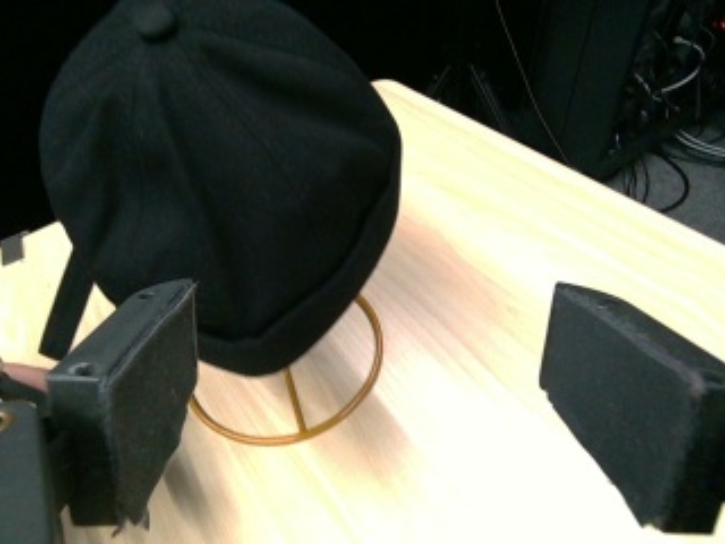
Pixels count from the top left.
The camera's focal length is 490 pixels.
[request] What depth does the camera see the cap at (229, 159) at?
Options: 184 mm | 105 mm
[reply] 184 mm
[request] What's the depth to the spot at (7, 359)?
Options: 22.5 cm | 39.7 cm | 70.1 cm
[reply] 39.7 cm
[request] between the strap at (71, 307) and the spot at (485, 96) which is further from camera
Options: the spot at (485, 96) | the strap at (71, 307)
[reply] the spot at (485, 96)
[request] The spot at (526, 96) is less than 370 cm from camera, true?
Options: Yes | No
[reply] Yes
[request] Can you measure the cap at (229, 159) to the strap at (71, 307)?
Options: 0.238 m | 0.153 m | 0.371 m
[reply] 0.153 m
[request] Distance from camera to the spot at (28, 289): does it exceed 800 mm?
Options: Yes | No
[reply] No
